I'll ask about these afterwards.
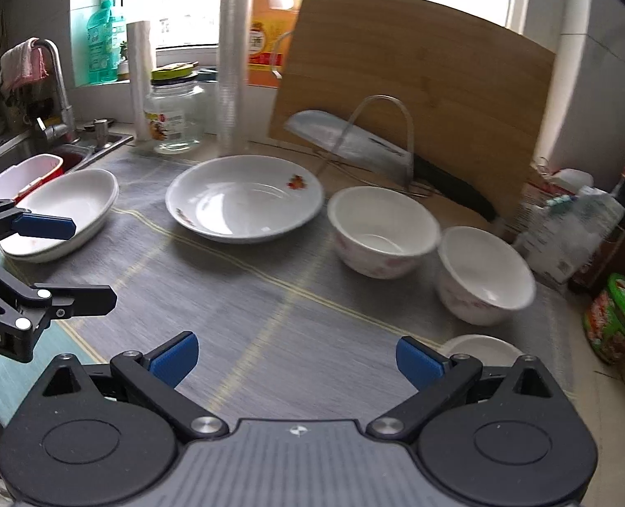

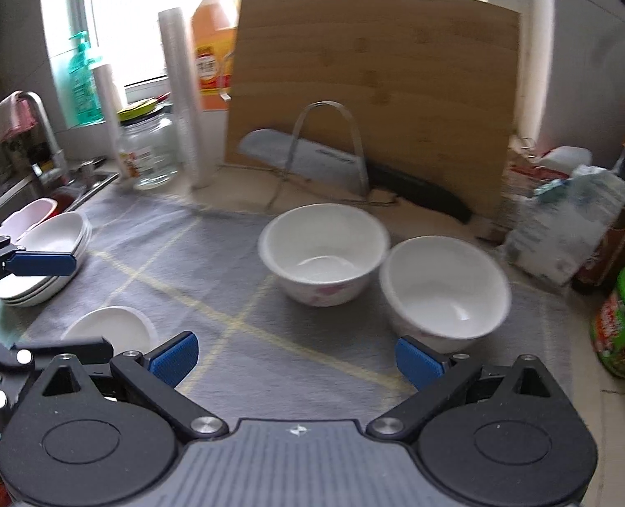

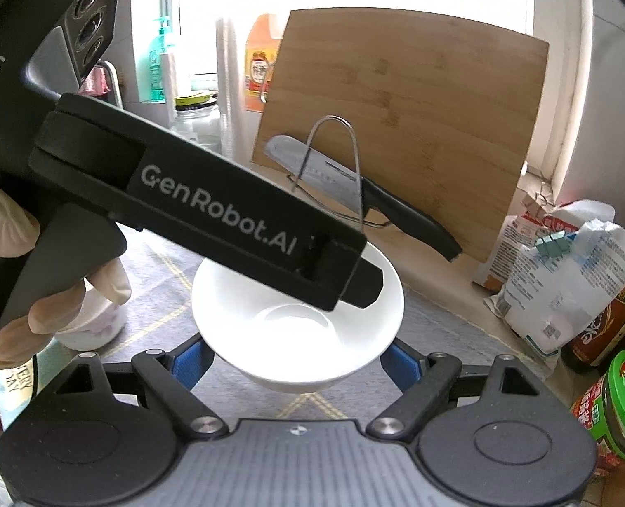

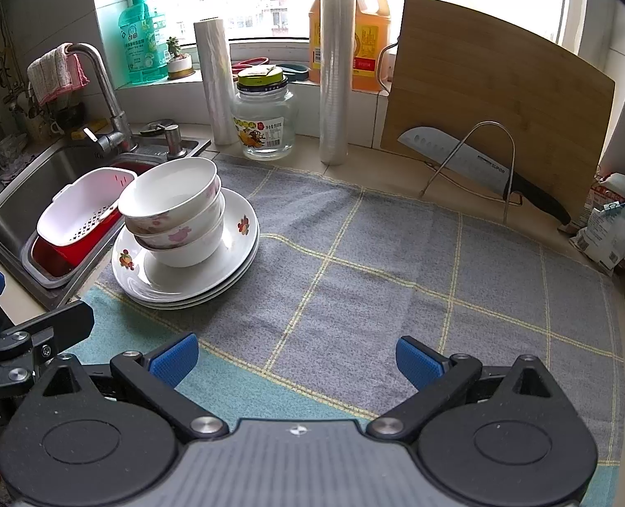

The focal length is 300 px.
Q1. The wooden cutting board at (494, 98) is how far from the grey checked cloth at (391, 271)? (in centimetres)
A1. 29.4

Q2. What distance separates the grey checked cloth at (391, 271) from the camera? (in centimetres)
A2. 35.5

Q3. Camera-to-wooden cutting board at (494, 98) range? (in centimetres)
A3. 33.7

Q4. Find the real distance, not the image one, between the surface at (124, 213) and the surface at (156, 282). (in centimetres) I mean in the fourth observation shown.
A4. 9.4

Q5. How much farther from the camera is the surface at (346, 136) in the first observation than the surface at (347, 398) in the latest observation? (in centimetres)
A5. 11.2

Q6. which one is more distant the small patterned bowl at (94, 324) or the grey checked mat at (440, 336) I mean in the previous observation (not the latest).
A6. grey checked mat

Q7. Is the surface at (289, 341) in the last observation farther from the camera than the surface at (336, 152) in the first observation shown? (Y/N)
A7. N

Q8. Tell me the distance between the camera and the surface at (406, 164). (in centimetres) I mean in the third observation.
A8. 31.1

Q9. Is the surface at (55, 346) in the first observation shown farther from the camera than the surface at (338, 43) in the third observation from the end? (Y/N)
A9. N

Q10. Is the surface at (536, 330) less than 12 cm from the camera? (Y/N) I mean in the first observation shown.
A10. N

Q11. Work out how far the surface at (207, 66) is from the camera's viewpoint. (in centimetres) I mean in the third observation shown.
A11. 76.5

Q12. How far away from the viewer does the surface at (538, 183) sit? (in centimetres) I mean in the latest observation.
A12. 36.4

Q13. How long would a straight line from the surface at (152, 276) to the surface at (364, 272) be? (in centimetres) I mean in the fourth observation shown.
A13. 24.7

